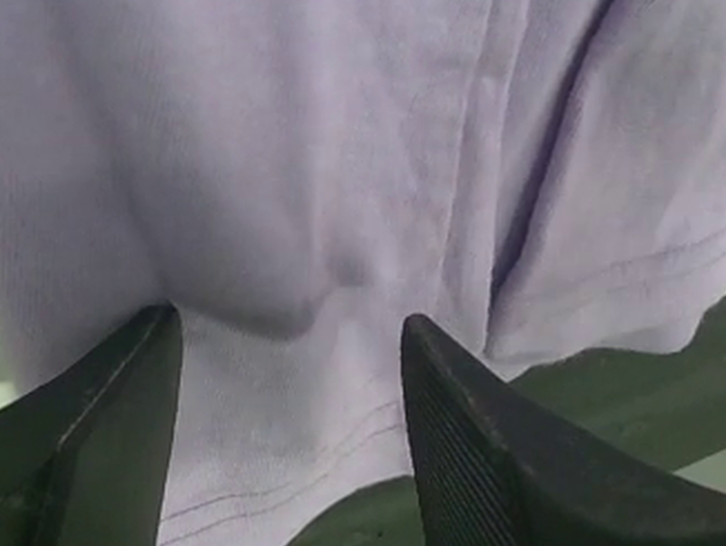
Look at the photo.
Input: The lilac cloth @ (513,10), relative to the gripper: left side or right side?
Output: Right
Input: Depth of the lilac cloth from the viewer (mm)?
Output: 135 mm
